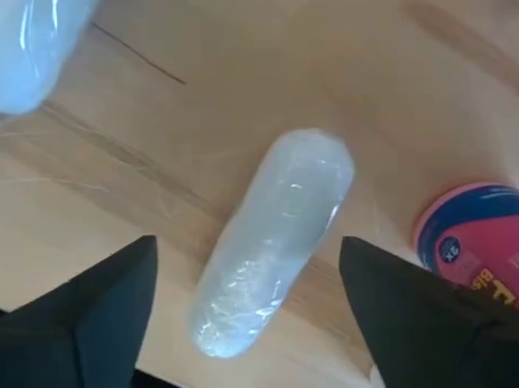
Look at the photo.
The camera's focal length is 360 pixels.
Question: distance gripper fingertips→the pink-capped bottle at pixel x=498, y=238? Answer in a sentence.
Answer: The gap is 67 mm.

